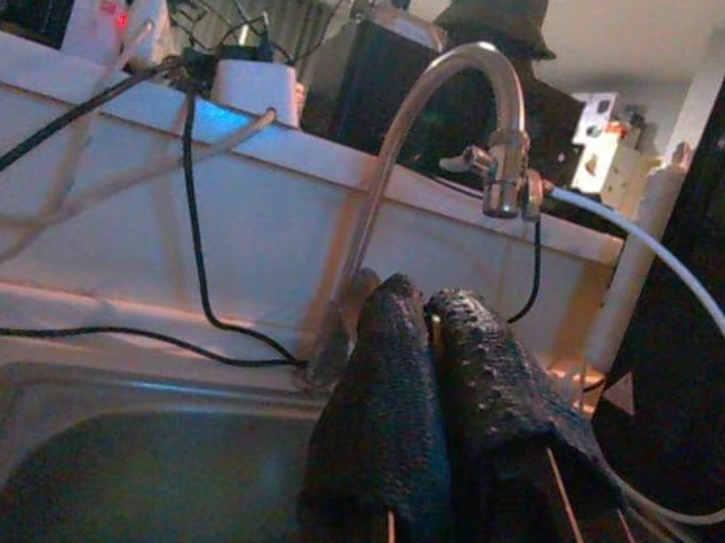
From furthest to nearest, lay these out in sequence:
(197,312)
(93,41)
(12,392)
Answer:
1. (197,312)
2. (93,41)
3. (12,392)

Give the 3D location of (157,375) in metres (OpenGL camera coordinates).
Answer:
(-0.174, -0.088, -0.450)

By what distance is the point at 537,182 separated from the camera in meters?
0.327

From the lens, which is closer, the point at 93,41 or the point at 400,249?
the point at 93,41

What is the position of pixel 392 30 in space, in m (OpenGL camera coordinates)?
(0.034, 0.271, -0.581)

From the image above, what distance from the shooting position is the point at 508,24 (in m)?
0.643

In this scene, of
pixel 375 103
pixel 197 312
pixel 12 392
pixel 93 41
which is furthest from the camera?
pixel 375 103

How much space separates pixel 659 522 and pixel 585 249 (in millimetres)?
305

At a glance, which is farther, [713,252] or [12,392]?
[713,252]

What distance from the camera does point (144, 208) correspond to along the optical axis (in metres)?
0.451

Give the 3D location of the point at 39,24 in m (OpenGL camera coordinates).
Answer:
(-0.266, 0.204, -0.435)

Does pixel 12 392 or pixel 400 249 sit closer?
pixel 12 392

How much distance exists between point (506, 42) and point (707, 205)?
314 millimetres

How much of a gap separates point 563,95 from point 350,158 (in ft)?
0.995

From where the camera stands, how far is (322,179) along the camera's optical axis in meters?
0.501

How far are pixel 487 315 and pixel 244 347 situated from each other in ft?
1.496

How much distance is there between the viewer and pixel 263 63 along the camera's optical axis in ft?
1.407

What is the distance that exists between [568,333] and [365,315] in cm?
65.2

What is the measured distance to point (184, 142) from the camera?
391 mm

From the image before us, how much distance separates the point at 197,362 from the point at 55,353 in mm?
115

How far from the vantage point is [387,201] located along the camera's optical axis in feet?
1.742

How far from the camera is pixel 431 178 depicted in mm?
525

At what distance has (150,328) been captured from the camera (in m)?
0.485
